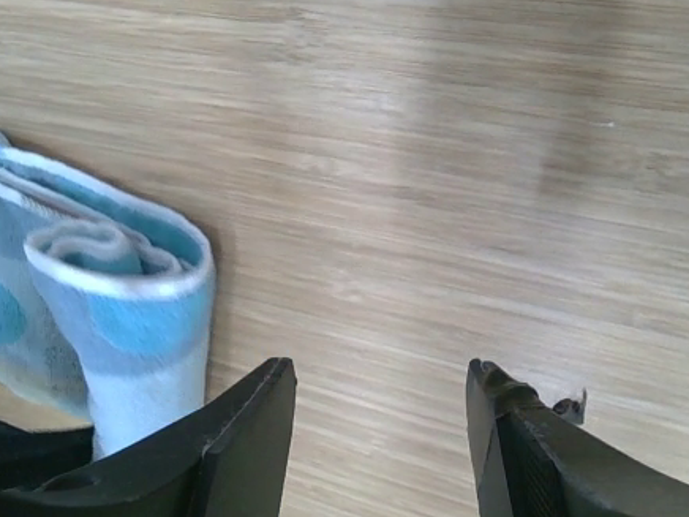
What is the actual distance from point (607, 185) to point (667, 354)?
61mm

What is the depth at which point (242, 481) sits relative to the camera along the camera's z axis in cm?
9.8

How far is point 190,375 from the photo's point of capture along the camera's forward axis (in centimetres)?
26.0

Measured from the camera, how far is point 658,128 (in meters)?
0.153

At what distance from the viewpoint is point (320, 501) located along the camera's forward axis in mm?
321

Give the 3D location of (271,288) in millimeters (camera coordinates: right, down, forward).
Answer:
(-29, 12, 247)

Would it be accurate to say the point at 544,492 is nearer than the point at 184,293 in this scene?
Yes

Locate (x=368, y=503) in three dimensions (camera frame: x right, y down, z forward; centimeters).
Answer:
(1.2, 12.2, 30.1)

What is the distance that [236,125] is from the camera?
0.211m

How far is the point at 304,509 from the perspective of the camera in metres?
0.331

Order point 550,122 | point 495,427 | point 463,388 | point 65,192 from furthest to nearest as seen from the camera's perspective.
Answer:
point 65,192 > point 463,388 > point 550,122 > point 495,427

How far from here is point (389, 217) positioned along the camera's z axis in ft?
0.668

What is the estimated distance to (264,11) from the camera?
0.185 m

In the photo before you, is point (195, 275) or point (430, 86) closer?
point (430, 86)

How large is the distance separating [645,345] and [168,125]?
17.7 centimetres

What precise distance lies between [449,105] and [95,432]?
0.210 m

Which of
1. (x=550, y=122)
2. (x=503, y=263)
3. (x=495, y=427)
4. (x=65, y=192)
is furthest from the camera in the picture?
(x=65, y=192)

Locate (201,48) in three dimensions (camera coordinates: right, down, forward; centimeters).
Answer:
(-4.4, -6.6, 20.1)

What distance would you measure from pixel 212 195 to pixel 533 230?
0.117 meters

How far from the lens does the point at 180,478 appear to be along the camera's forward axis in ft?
0.245

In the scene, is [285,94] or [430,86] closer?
[430,86]

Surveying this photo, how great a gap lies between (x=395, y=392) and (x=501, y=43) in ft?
0.468

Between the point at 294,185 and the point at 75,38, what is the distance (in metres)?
0.091
